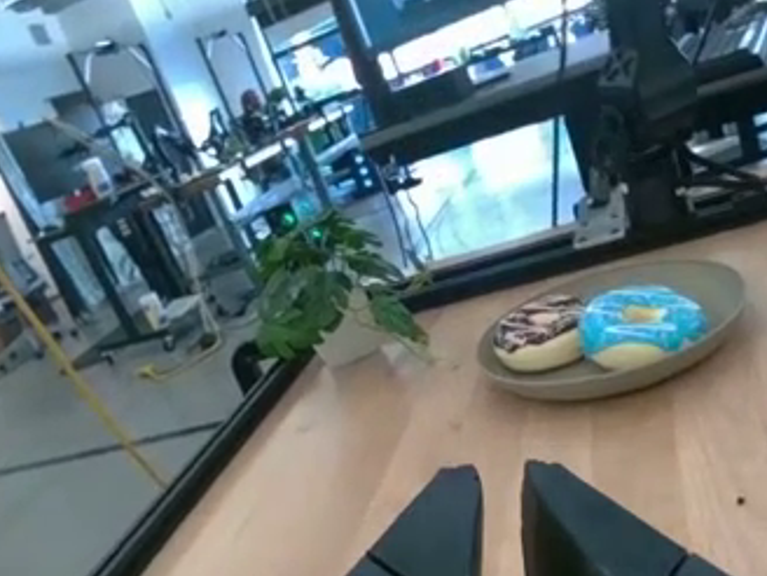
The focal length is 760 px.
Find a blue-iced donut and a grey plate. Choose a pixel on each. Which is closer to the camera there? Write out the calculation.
Blue-iced donut: pixel (641, 319), depth ≈ 49.7 cm
Grey plate: pixel (700, 279), depth ≈ 57.8 cm
Compare the depths: 49.7 < 57.8
Closer to the camera: blue-iced donut
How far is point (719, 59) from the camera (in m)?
1.023
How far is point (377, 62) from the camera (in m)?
1.184
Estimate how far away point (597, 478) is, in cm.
41.6
